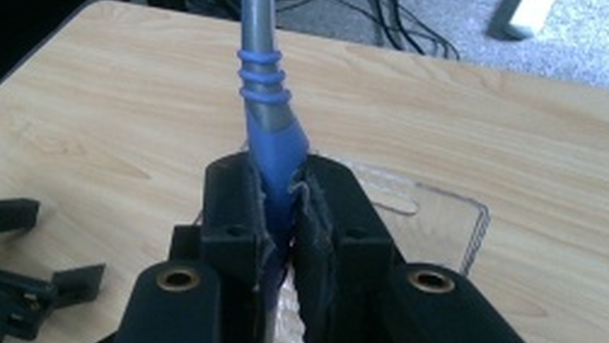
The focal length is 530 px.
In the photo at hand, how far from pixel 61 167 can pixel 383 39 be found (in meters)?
1.164

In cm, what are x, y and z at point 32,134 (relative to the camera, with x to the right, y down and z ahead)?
(-24.8, -3.5, 44.7)

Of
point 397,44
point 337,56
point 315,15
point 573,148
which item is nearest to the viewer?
point 573,148

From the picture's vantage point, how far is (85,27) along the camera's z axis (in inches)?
21.64

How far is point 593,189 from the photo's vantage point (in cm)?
35.4

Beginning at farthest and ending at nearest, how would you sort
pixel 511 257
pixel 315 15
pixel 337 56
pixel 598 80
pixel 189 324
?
pixel 315 15 → pixel 598 80 → pixel 337 56 → pixel 511 257 → pixel 189 324

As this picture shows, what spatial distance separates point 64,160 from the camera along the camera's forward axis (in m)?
0.422

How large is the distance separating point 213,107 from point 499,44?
44.01 inches

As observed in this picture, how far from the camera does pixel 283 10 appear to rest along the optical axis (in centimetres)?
160.3

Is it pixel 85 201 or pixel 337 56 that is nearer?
pixel 85 201

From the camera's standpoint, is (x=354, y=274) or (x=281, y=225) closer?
(x=354, y=274)

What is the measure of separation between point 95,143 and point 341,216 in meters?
0.394

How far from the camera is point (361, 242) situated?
78mm

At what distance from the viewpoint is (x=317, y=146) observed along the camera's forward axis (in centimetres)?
40.2

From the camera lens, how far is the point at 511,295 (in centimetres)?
31.3

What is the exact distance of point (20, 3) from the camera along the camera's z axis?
3.928 ft

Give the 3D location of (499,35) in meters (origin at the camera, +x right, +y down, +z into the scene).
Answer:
(0.476, -0.341, 1.403)

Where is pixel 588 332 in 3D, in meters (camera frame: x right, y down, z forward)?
(0.145, 0.084, 0.297)

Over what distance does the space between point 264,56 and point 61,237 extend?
13.14 inches

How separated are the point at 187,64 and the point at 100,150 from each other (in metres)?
0.121

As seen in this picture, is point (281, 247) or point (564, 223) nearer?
point (281, 247)

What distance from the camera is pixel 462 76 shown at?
0.432 meters

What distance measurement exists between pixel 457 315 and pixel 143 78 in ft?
1.499
